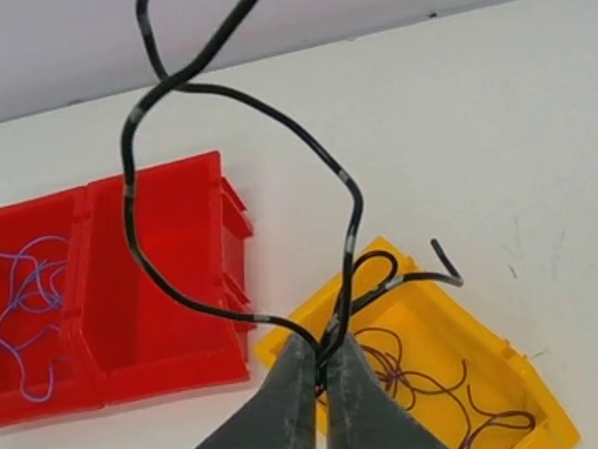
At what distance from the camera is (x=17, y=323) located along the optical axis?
649mm

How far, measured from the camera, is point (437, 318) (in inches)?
18.97

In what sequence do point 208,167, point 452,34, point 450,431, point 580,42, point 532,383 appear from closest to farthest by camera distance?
point 532,383 → point 450,431 → point 208,167 → point 580,42 → point 452,34

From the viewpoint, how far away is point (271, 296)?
59.2cm

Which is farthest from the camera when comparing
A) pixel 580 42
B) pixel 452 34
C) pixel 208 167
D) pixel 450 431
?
pixel 452 34

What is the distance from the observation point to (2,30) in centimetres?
74.0

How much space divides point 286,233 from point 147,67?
280mm

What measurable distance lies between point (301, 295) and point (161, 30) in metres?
0.333

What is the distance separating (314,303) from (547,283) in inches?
7.00

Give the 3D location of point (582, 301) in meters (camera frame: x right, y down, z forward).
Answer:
(0.205, 0.056, 0.507)

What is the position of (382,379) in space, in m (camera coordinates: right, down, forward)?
(0.062, 0.114, 0.517)

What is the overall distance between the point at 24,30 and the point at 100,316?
341mm

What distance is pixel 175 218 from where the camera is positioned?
2.112ft

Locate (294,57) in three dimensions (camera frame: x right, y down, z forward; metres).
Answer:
(-0.003, -0.168, 0.737)

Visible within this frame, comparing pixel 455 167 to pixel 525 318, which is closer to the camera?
pixel 525 318

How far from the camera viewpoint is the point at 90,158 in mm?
747

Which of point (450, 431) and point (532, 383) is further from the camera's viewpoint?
point (450, 431)

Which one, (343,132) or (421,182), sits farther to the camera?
(343,132)

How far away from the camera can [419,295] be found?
19.22 inches

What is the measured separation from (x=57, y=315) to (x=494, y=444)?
392 mm

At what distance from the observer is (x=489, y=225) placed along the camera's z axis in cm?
56.5

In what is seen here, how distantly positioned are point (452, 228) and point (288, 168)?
16.7cm

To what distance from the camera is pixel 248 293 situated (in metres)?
0.601
